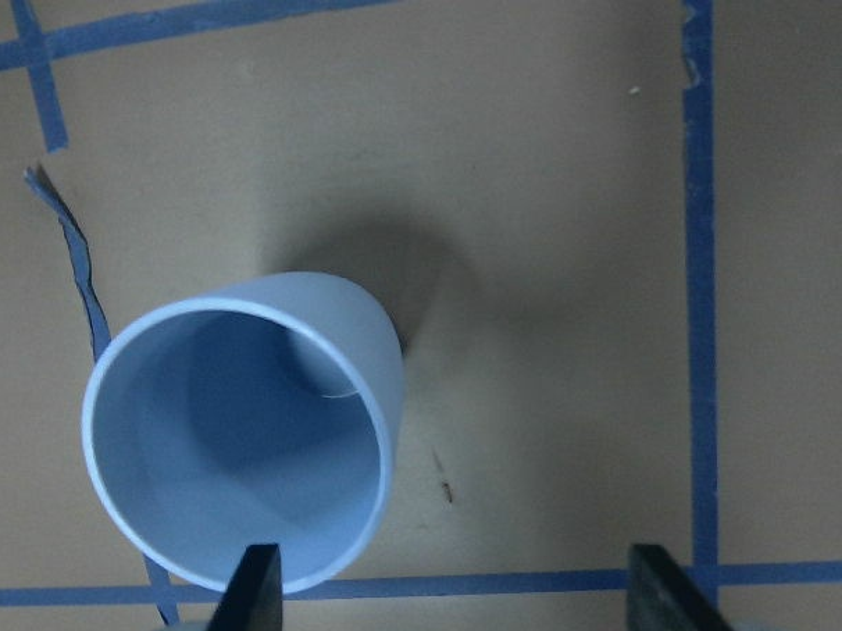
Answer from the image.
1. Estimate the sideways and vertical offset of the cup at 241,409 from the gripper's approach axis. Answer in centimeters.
6.9 cm left, 2.4 cm up
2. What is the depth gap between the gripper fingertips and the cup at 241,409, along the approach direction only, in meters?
approx. 0.069 m
